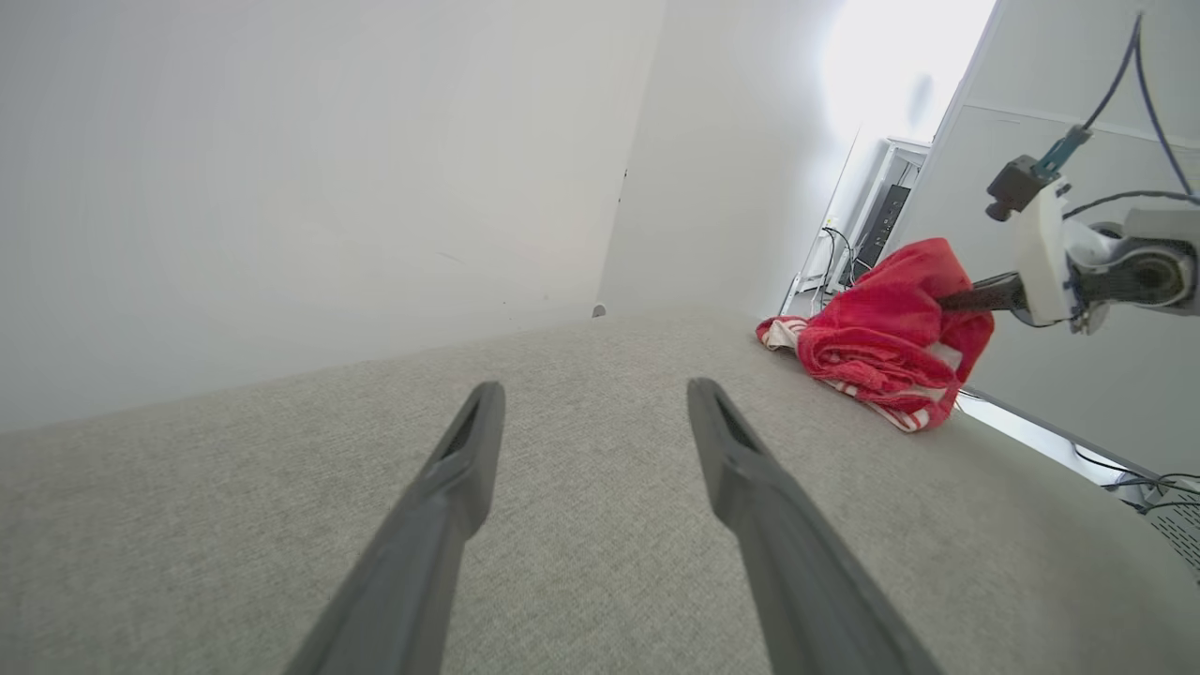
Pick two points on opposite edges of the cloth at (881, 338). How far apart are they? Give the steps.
Physical size ~ 13.5 cm
Opposite edges: (853, 286), (928, 427)
Size in the image = sqrt((928 - 853)**2 + (427 - 286)**2) = 160 px
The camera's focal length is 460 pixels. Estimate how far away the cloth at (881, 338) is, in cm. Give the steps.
Depth = focal length * physical size / size in the image = 460 * 13.5 / 160 = 38.8 cm
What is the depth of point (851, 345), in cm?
40.2
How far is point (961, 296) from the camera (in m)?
0.381
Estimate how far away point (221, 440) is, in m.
0.226
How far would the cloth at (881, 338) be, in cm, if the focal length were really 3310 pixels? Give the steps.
Depth = focal length * physical size / size in the image = 3310 * 13.5 / 160 = 279.3 cm
